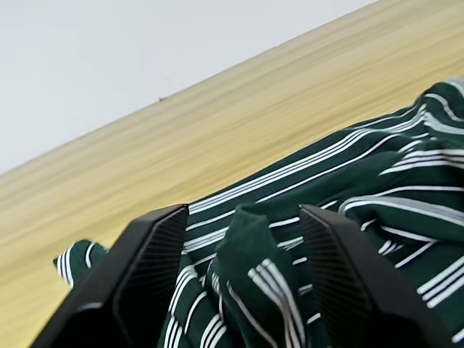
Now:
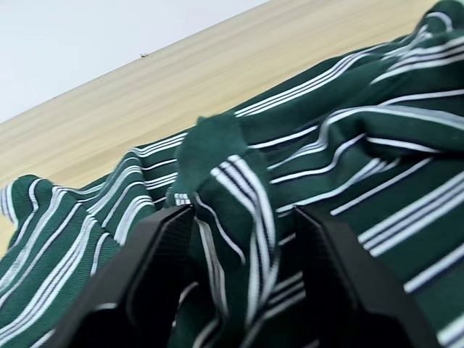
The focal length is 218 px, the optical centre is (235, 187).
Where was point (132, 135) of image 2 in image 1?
[158, 189]
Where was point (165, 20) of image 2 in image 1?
[182, 68]
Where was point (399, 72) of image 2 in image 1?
[403, 169]
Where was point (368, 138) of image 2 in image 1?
[381, 226]
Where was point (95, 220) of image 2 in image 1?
hidden
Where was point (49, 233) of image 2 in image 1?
hidden
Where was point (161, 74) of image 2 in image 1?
[180, 121]
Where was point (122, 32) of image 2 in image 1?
[143, 79]
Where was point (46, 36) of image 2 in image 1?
[74, 84]
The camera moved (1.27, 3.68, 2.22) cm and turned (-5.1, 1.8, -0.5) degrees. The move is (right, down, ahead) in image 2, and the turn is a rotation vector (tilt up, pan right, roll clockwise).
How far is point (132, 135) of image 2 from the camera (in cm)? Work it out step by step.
In image 1: (158, 189)
Lens distortion: small
Without the rotation = (158, 189) rotated by (5.1, -1.8, 0.5) degrees = (150, 169)
Parallax in y = 169 - 135 = 34 px
Pixels from centre = 169 - 187 = -18 px
Depth = (focal length × move down - pixels from centre × move ahead) / parallax = (218 × 3.68 - (-18) × 2.22) / 34 = (802.24 - (-39.96)) / 34 = 842.2 / 34 = 24.8 cm
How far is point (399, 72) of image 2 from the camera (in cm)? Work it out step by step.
In image 1: (403, 169)
Lens distortion: small
Without the rotation = (403, 169) rotated by (5.1, -1.8, 0.5) degrees = (394, 151)
Parallax in y = 151 - 72 = 79 px
Pixels from centre = 151 - 187 = -36 px
Depth = (focal length × move down - pixels from centre × move ahead) / parallax = (218 × 3.68 - (-36) × 2.22) / 79 = (802.24 - (-79.92)) / 79 = 882.16 / 79 = 11.2 cm
